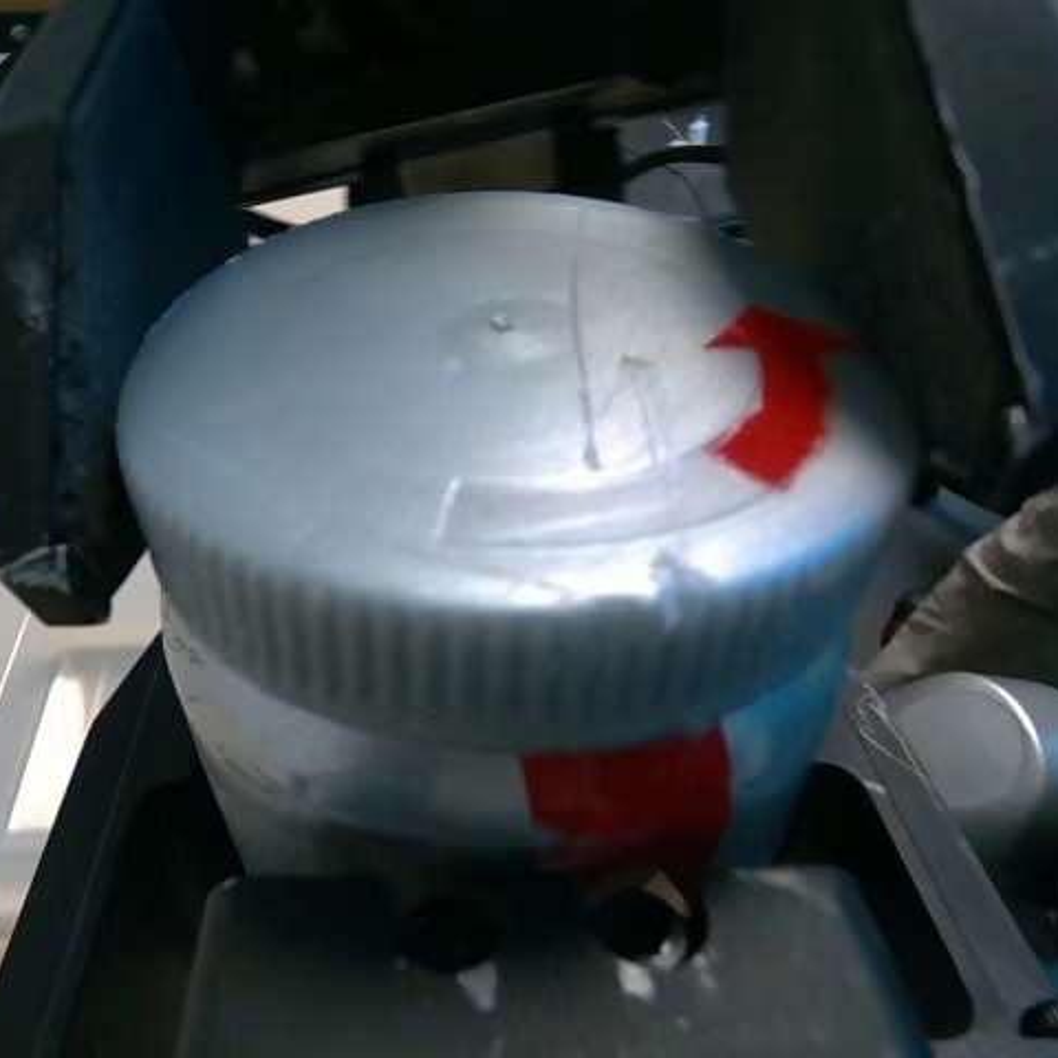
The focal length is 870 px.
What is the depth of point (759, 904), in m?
0.060
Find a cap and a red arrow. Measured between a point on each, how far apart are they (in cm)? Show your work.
Cap: pixel (516, 468), depth: about 6.3 cm
Red arrow: pixel (781, 435), depth: about 6.4 cm
Gap across the image: about 2.0 cm
Depth gap = 6.4 - 6.3 = 0.1 cm
Straight-line distance = sqrt(gap across the image^2 + depth gap^2) = sqrt(2.0^2 + 0.1^2) = 2.0 cm
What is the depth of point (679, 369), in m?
0.070
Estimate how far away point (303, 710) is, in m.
0.065
